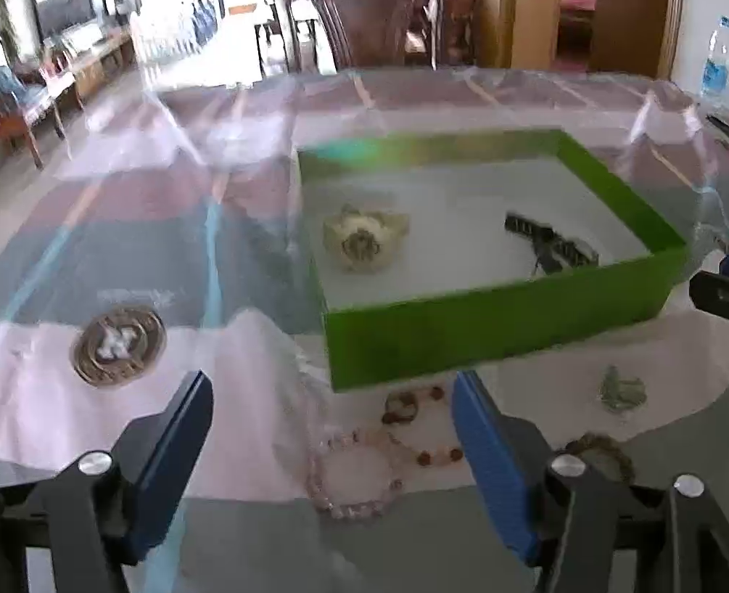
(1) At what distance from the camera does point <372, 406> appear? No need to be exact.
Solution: The depth is 28 cm.
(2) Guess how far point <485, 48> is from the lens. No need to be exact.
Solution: Roughly 229 cm.
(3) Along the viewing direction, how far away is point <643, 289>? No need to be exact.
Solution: The camera is 29 cm from point <643, 289>.
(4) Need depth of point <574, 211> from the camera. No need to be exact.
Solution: Estimated at 43 cm.
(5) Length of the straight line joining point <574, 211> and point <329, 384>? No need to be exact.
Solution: Looks like 31 cm.
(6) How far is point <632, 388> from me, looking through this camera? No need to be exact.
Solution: Close to 27 cm.
